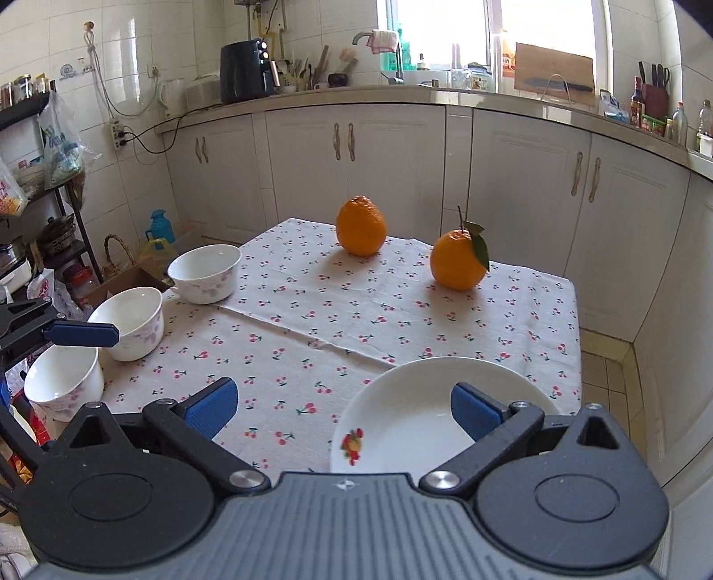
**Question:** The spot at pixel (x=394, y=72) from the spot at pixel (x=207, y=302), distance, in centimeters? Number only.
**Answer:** 138.7

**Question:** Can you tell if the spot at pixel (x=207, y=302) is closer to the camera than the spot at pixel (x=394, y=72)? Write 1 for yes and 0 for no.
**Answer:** 1

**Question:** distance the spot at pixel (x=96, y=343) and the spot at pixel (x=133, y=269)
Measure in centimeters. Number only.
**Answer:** 105.3

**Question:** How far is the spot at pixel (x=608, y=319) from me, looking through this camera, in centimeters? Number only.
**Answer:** 93.2

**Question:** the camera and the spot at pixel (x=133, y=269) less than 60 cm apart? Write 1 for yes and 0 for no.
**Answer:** 0

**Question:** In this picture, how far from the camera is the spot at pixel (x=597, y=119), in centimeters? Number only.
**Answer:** 61.7

